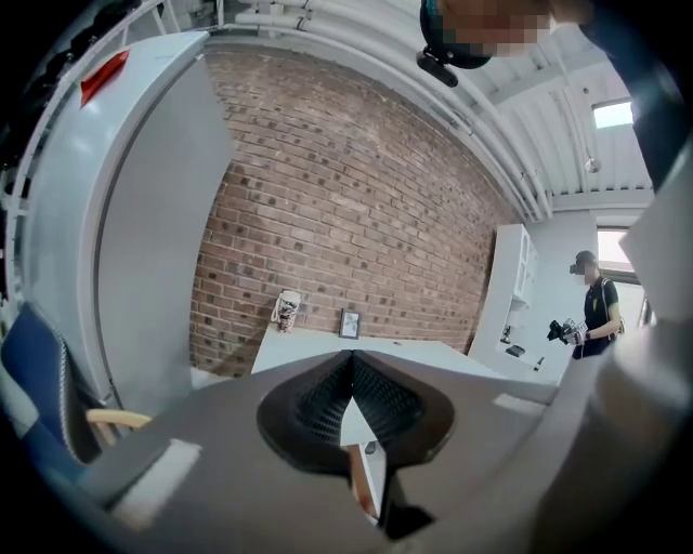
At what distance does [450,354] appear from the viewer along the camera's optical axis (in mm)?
881

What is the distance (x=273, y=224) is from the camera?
0.702 metres

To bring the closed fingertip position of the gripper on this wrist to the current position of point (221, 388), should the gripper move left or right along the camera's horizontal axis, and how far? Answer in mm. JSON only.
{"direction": "left", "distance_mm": 64}

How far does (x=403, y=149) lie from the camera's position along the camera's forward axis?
0.874 metres

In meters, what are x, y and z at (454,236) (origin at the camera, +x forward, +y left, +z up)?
(1.088, -0.802, 0.282)

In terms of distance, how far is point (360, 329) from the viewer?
0.905 metres

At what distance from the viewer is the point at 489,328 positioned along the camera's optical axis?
113.5 cm

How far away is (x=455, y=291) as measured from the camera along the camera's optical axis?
1.153 m

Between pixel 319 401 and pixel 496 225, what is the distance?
2085 millimetres

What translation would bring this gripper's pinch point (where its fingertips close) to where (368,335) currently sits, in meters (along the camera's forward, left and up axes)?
(0.819, -0.118, -0.315)

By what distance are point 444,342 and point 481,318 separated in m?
0.463

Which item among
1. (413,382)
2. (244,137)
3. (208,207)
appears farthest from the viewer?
(244,137)

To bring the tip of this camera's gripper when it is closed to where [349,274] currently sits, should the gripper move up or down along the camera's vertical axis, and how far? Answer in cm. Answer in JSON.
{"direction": "up", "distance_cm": 5.1}

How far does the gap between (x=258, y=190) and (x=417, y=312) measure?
3.791ft

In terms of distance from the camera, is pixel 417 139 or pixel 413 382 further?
pixel 417 139

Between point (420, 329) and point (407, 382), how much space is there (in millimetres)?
1164

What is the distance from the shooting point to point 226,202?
61.8cm

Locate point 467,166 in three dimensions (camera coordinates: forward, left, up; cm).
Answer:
(110.0, -106.1, 95.7)

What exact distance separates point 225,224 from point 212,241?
0.329 feet

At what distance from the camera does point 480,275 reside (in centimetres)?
126.4

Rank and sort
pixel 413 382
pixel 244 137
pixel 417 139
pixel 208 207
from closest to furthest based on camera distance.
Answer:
pixel 413 382, pixel 208 207, pixel 244 137, pixel 417 139

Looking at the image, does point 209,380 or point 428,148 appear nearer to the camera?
point 209,380

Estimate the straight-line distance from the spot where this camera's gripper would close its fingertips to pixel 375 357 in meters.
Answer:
0.018

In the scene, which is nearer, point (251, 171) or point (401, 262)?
point (251, 171)

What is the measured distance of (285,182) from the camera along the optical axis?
0.693 metres

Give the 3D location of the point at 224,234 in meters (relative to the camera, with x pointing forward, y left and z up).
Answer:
(0.634, 0.558, 0.181)

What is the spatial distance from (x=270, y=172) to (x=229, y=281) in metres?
0.550
